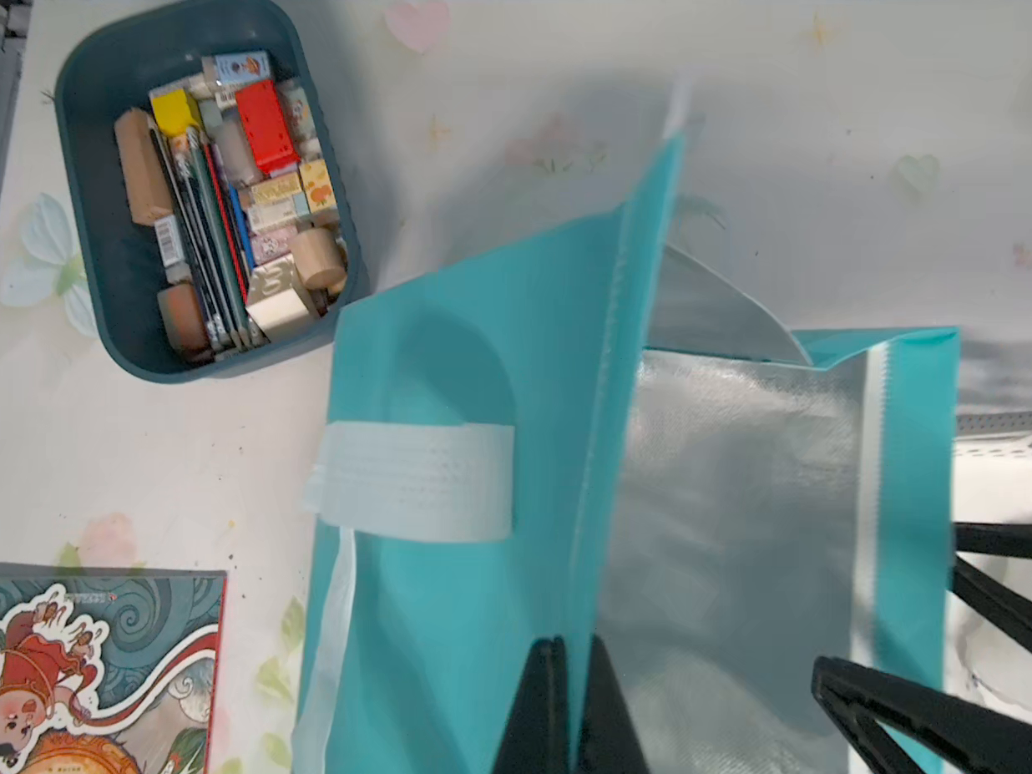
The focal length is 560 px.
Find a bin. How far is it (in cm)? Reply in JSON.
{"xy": [148, 50], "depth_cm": 40.2}
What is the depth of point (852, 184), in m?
0.45
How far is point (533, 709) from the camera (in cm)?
7.5
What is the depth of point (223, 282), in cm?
38.8
